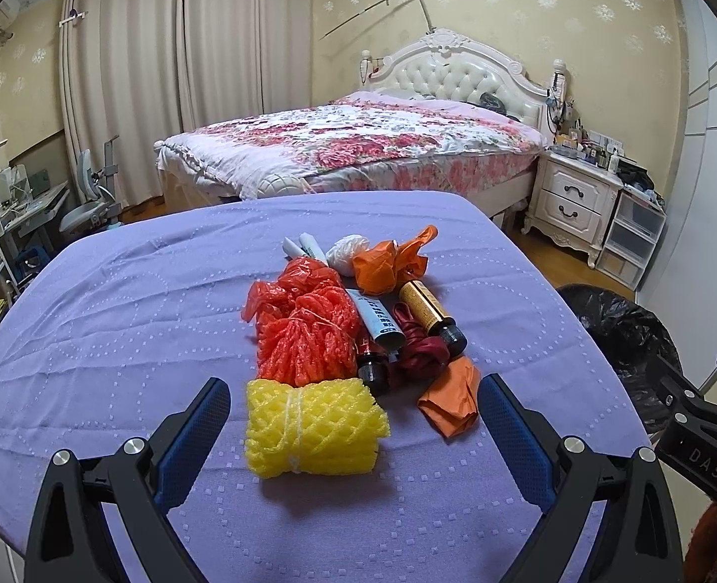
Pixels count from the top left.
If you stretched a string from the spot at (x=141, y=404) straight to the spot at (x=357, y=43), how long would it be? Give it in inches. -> 133.7 in
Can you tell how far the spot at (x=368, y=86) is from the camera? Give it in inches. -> 96.6 in
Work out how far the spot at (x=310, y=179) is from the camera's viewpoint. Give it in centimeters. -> 60.6 cm
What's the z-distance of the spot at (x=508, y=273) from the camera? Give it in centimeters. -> 28.7 cm
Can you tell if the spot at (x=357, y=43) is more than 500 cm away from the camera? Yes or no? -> no
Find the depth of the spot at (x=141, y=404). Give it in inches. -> 6.6 in
